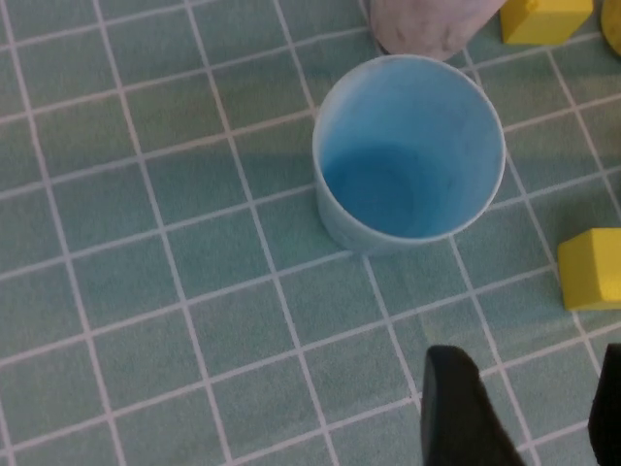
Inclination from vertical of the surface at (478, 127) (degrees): 9
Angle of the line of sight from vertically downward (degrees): 14
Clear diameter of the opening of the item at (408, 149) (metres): 0.07
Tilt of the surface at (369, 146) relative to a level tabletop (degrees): 75
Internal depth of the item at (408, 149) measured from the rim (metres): 0.08
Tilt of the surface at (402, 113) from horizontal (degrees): 82
